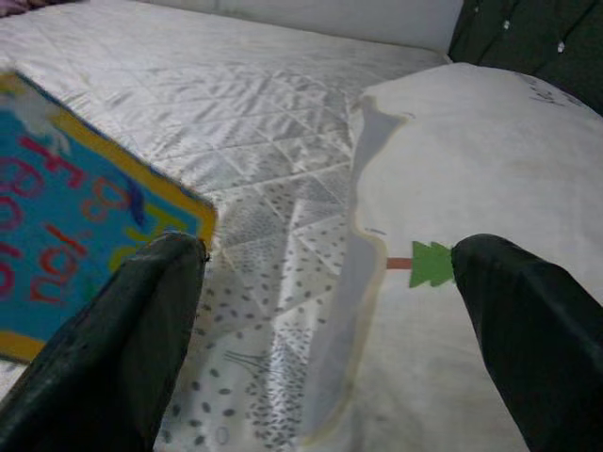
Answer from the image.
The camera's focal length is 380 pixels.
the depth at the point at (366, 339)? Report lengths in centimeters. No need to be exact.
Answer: 23 cm
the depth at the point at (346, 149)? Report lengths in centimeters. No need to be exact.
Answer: 65 cm
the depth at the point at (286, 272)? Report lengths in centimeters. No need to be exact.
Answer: 41 cm
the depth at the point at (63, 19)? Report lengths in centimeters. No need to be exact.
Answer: 105 cm
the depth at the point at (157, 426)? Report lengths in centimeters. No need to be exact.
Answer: 7 cm
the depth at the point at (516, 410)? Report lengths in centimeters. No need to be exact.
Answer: 8 cm
